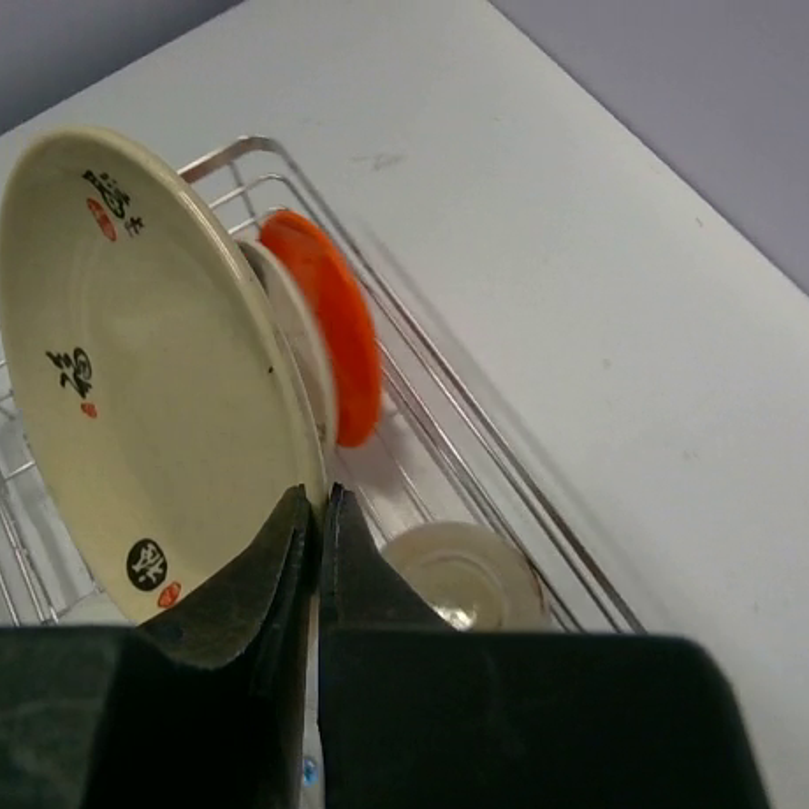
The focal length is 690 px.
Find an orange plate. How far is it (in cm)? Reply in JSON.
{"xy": [294, 238], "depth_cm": 38.7}
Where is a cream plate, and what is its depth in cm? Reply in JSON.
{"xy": [169, 426], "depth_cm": 20.4}
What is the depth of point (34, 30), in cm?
62.4
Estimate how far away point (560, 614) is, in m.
0.430
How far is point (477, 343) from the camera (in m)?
0.503
